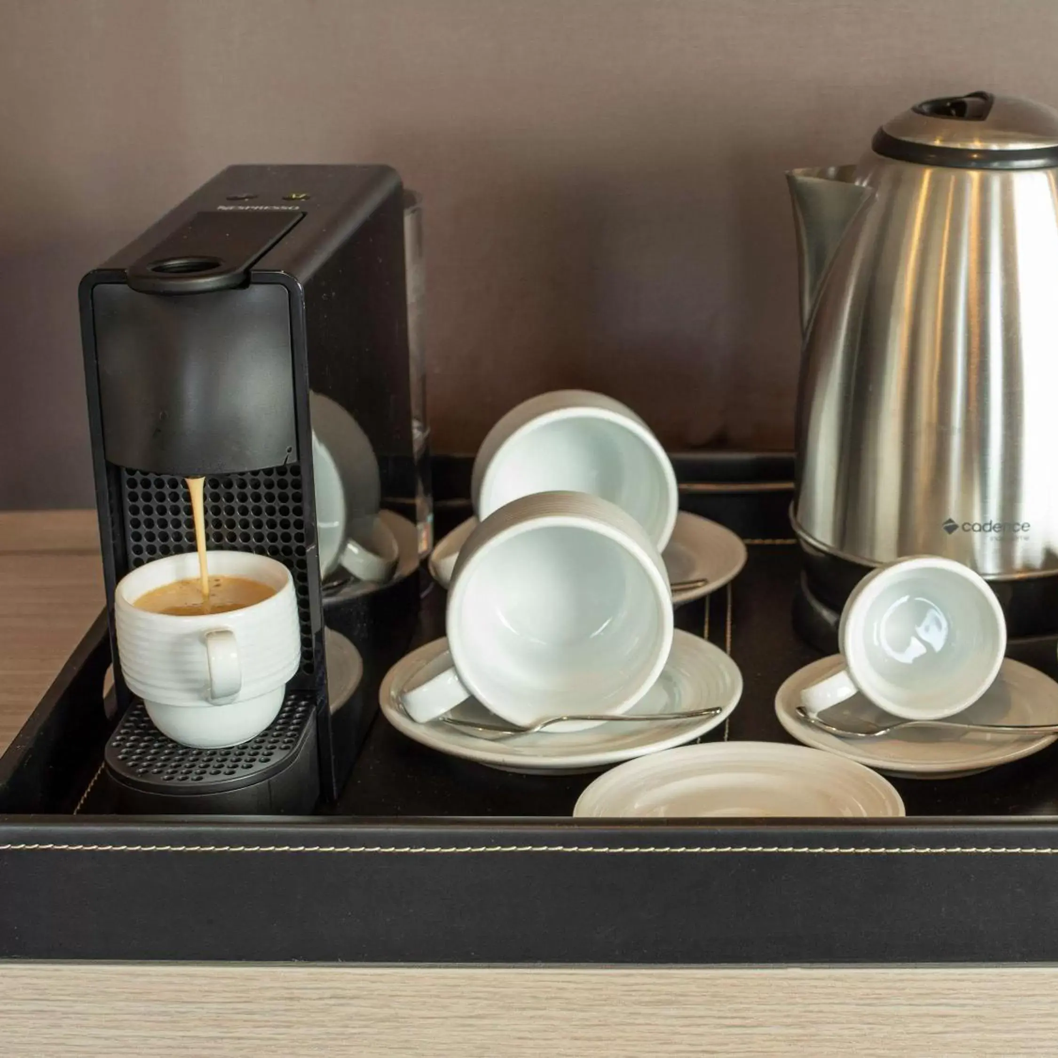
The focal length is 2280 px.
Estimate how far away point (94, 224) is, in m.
1.278
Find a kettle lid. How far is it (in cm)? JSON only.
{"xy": [979, 134], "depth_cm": 101.5}
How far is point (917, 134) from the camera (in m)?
1.027
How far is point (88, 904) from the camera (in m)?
0.886
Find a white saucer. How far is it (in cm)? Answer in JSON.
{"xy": [593, 745], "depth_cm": 99.0}
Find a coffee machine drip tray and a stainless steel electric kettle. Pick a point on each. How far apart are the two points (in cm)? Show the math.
Coffee machine drip tray: at (210, 770), depth ≈ 91.8 cm
Stainless steel electric kettle: at (1017, 342), depth ≈ 102.2 cm
Difference across the image ≈ 38.5 cm
Depth difference = 102.2 − 91.8 = 10.4 cm
Distance = √(difference across the image² + depth difference²) = √(38.5² + 10.4²) = 39.9 cm
